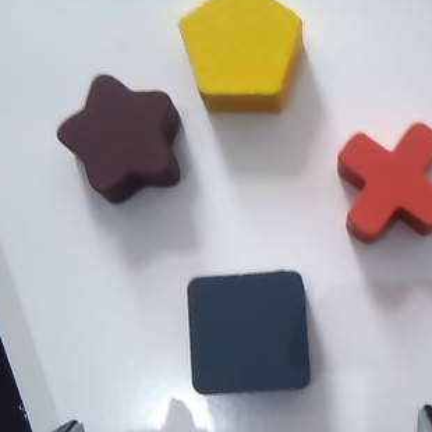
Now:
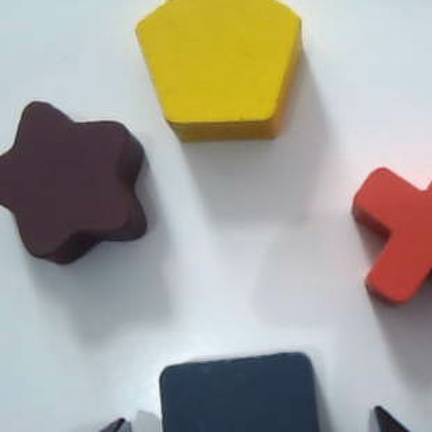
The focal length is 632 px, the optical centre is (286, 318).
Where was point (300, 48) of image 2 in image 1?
[301, 42]
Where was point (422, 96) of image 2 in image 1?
[393, 84]
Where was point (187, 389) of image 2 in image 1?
[208, 296]
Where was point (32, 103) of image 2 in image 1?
[100, 76]
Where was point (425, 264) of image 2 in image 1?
[390, 206]
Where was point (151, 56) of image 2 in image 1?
[190, 46]
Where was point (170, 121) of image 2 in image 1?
[202, 92]
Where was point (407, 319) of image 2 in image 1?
[378, 254]
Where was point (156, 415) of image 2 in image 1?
[182, 322]
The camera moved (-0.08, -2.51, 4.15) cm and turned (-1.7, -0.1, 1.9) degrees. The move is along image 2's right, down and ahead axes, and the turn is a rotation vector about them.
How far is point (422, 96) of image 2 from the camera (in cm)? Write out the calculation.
In image 1: (393, 84)
Lens distortion: small
Without the rotation = (393, 84) rotated by (1.7, 0.1, -1.9) degrees = (387, 59)
Disparity in y = 59 − 96 = -37 px
Pixels from centre = 59 − 318 = -259 px
Depth = (focal length × move down − pixels from centre × move ahead) / disparity = (632 × (-2.51) − (-259) × 4.15) / (-37) = (-1586.32 − (-1074.85)) / (-37) = -511.47 / (-37) = 13.8 cm
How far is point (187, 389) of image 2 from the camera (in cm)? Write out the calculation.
In image 1: (208, 296)
Lens distortion: small
Without the rotation = (208, 296) rotated by (1.7, 0.1, -1.9) degrees = (208, 280)
Disparity in y = 280 − 389 = -109 px
Pixels from centre = 280 − 318 = -38 px
Depth = (focal length × move down − pixels from centre × move ahead) / disparity = (632 × (-2.51) − (-38) × 4.15) / (-109) = (-1586.32 − (-157.7)) / (-109) = -1428.62 / (-109) = 13.1 cm
